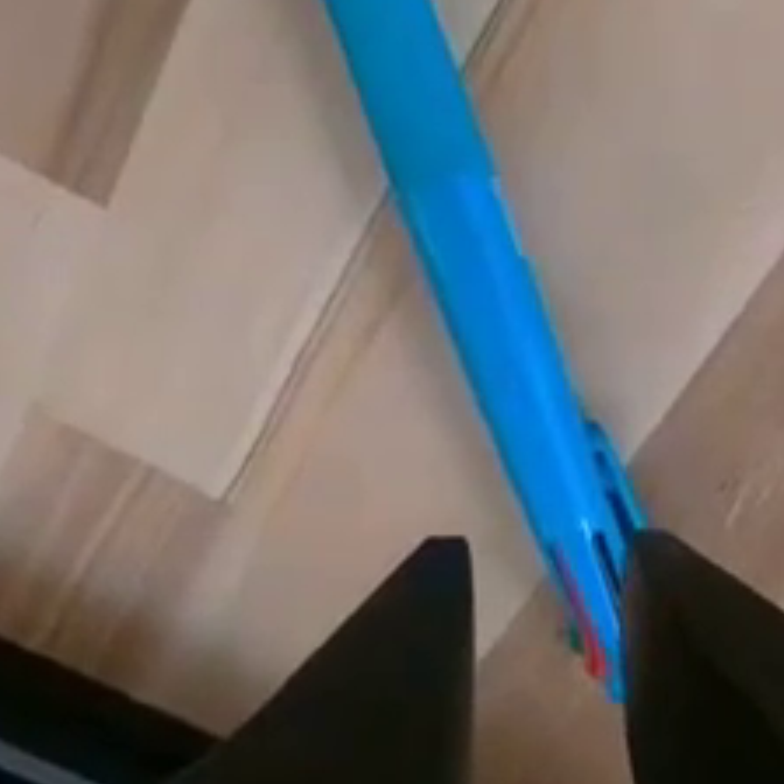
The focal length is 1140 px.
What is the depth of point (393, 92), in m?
0.144
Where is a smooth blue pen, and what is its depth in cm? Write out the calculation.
Position in the image: (456, 243)
Edges: (412, 251), (510, 213)
Apparent size = sqrt((510 - 412)^2 + (251 - 213)^2) = 105 px
Real size: about 1.4 cm
Depth = focal length * real size / apparent size = 1140 * 1.4 / 105 = 15.2 cm
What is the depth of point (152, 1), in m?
0.152
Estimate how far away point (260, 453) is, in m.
0.183
